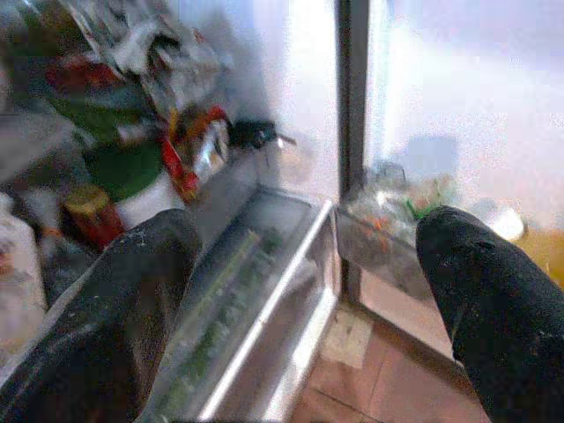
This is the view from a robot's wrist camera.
the point at (96,114) depth estimate: 413 millimetres
depth of the point at (311,206): 620 millimetres
relative depth the point at (381,161) wrt the point at (429,79): 96 millimetres
the point at (448,108) distance from lens: 403 millimetres
3D distance between the point at (96,114) and the point at (311,206): 347 millimetres
depth of the point at (92,154): 392 millimetres
depth reading for the point at (512,91): 360 millimetres
